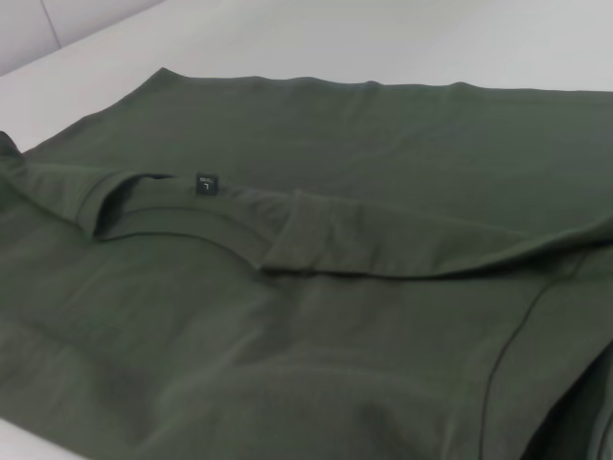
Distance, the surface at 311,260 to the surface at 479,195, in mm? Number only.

119

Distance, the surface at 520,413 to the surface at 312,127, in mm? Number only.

332

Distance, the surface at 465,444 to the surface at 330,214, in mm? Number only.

187

